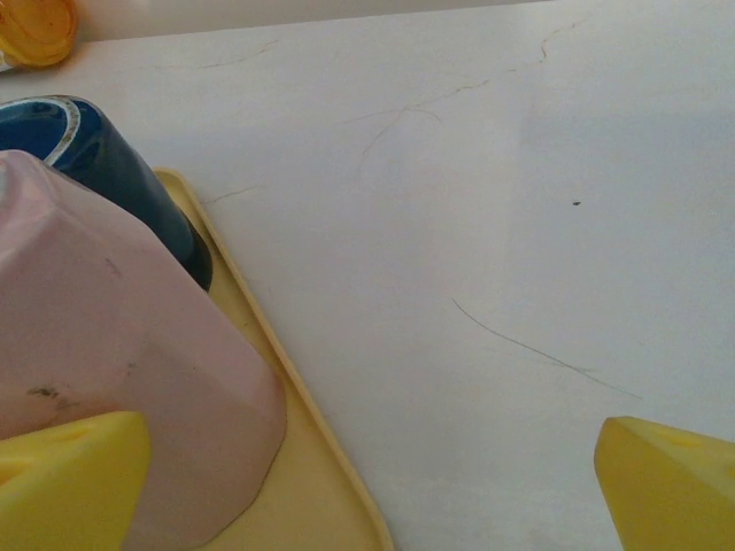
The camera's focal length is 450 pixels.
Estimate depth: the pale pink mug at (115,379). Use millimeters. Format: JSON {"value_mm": 97}
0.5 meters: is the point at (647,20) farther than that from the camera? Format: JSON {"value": false}
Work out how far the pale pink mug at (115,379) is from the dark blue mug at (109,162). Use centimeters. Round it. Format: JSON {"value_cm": 10}
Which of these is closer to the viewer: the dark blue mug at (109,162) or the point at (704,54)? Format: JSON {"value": "dark blue mug at (109,162)"}
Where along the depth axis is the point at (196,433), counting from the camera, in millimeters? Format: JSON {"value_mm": 120}
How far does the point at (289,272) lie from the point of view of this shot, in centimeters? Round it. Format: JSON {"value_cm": 21}
